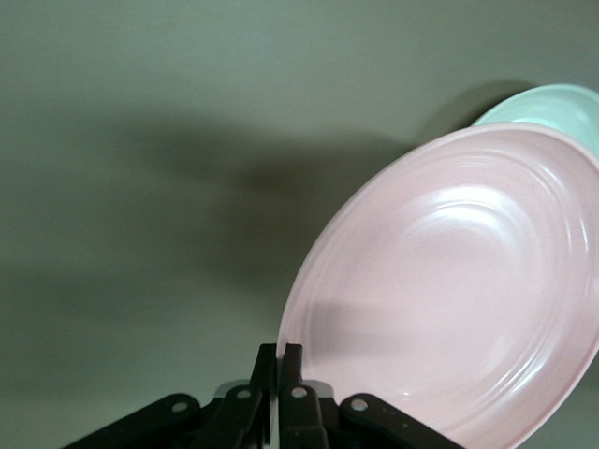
Measure the spot at pixel 233,53 to the pink plate at 459,289, straight line. Answer in cm. Write 'unknown' for anything that's not in the picture. roughly 21.1 cm
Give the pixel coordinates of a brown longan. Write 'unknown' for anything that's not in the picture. unknown
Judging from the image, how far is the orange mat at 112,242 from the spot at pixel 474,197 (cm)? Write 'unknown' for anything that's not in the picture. unknown
How far is it from the spot at pixel 113,109 over to the spot at pixel 488,268 (cm)? roughly 25.4 cm
